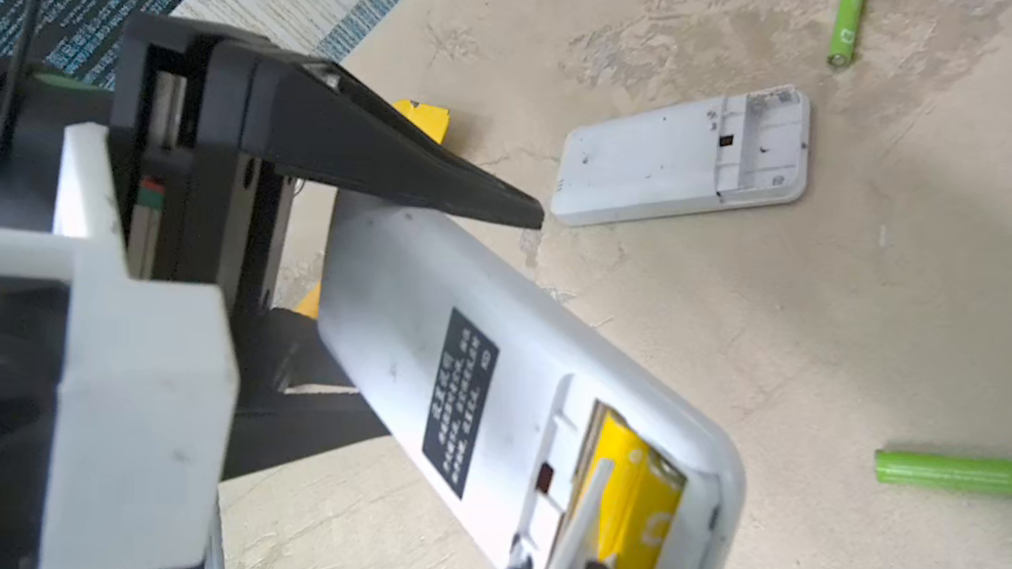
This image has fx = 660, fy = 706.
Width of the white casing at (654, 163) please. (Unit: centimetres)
5.3 cm
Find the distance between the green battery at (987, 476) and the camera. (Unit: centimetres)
20.4 cm
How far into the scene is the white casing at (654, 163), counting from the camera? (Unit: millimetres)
321 mm
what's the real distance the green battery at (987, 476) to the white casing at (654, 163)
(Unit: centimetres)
17.7 cm
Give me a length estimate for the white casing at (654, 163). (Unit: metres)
0.125 m
